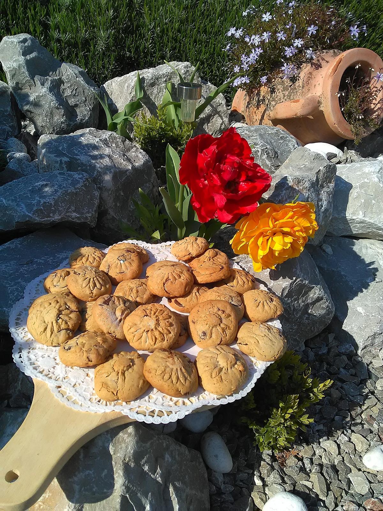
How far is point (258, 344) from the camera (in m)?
0.482
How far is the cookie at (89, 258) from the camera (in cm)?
57.9
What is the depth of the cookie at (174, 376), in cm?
42.9
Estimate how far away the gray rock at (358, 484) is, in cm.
60.2
